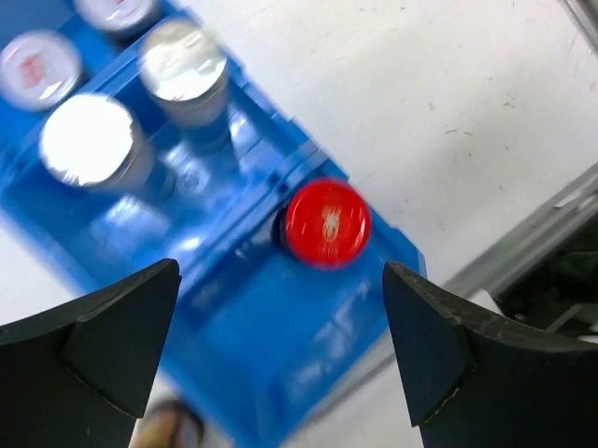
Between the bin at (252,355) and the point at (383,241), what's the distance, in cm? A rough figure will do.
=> ~19cm
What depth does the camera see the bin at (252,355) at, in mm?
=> ~396mm
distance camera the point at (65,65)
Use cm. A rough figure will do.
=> ~30cm
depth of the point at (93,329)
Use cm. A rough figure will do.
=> ~9cm
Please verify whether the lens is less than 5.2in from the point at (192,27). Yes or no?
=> No
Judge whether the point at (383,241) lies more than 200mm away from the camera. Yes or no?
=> Yes
